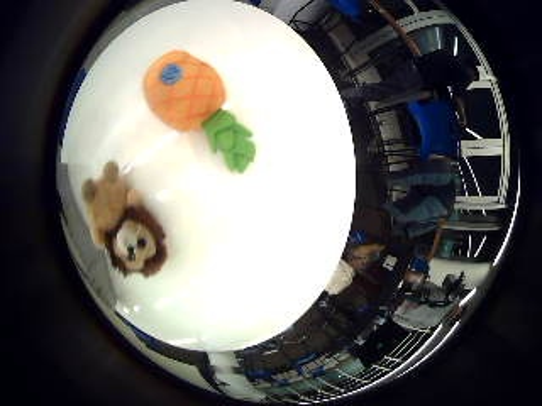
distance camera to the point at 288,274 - 19.3 centimetres
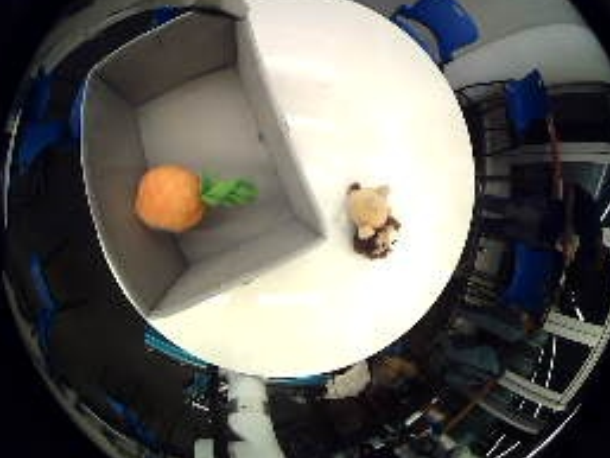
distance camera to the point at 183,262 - 27.4 centimetres
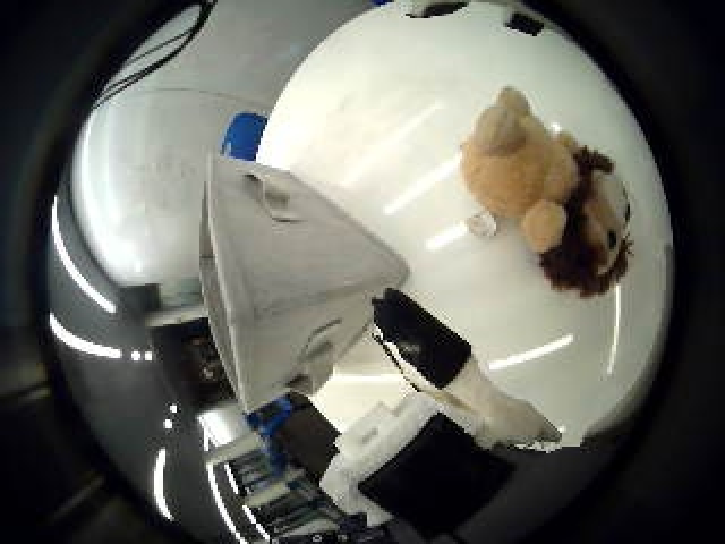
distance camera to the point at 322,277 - 9.5 centimetres
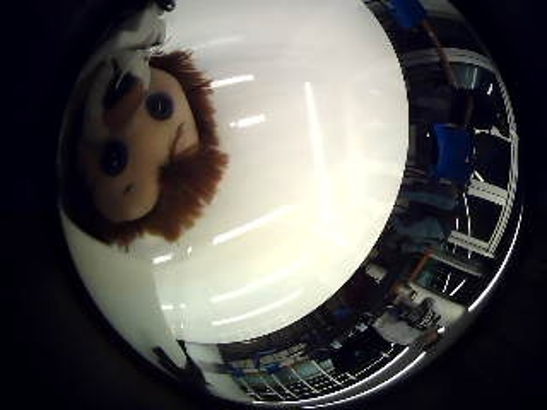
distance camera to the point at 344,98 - 11.8 centimetres
